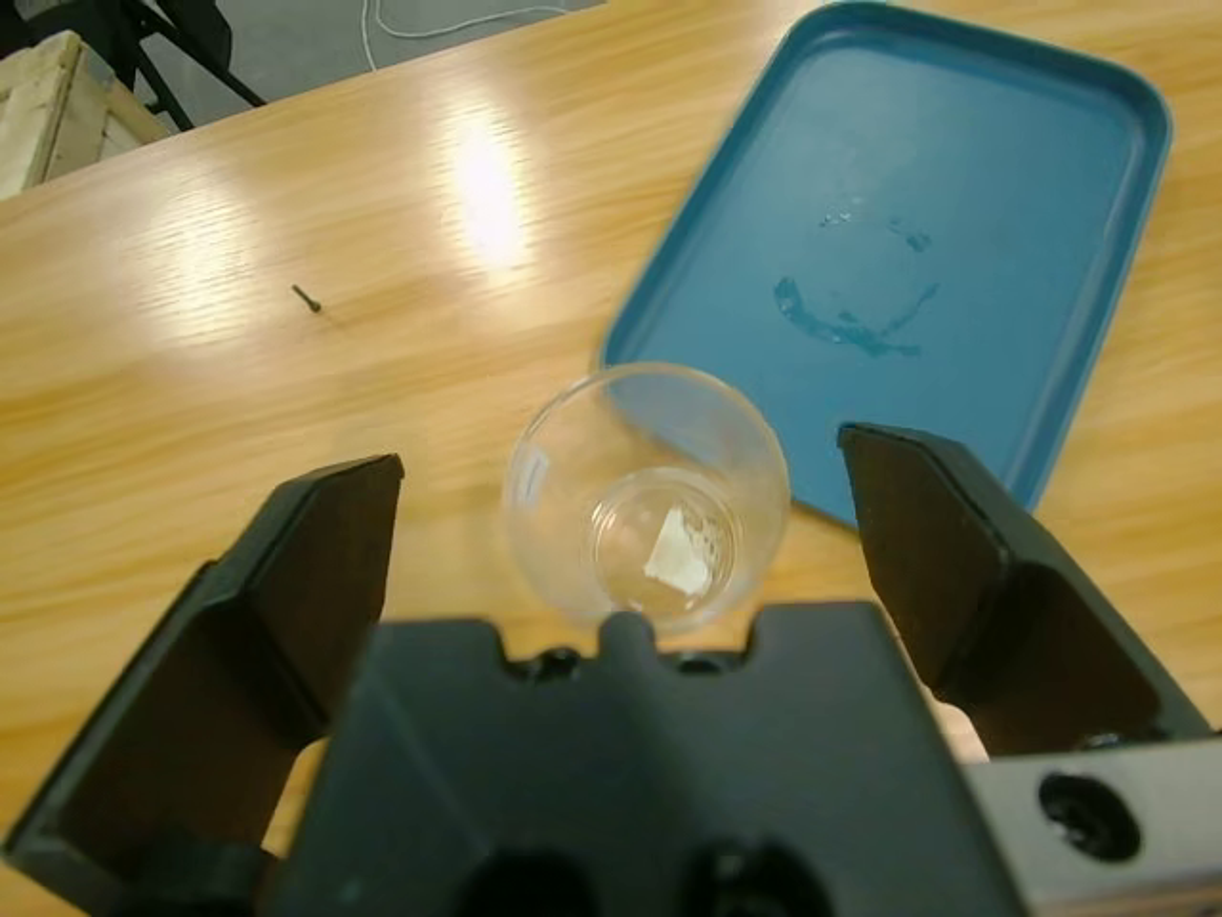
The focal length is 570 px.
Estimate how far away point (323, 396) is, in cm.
26.6
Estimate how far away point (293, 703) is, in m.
0.081
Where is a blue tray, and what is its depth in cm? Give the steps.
Pixel: (902, 243)
Opposite edges: (702, 180), (1100, 342)
Apparent size = sqrt((1100 - 702)**2 + (342 - 180)**2) = 430 px
True size ~ 17.2 cm
Distance from the camera = focal length * true size / apparent size = 570 * 17.2 / 430 = 22.8 cm
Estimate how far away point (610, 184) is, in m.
0.274
